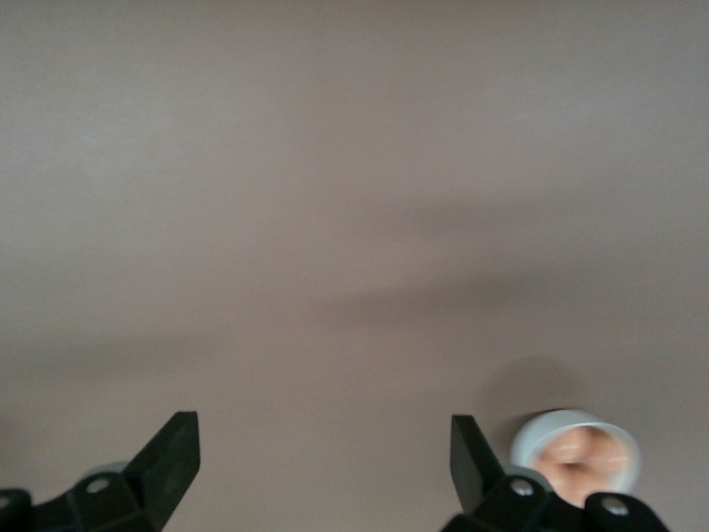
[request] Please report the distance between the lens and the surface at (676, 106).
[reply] The camera is 405 mm from the surface at (676, 106).
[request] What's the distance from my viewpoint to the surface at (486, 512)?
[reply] I'd estimate 96 mm.
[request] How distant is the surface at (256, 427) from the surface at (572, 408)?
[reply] I get 346 mm.
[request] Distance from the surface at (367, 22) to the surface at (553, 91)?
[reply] The distance is about 180 mm.
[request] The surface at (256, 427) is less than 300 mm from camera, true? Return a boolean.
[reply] False
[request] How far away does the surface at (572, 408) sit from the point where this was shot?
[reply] It's roughly 474 mm from the lens.
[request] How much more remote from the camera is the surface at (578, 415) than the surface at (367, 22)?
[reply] by 94 mm
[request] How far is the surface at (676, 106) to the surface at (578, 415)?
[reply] Approximately 324 mm.
